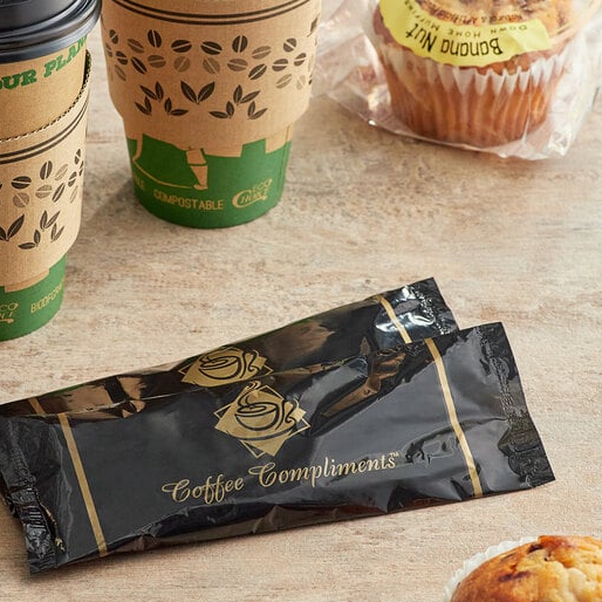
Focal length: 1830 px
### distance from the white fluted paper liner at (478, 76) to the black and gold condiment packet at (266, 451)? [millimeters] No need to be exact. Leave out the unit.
209

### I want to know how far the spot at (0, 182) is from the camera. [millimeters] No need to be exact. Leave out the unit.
585

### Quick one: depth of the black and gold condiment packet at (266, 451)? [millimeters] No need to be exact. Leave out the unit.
580

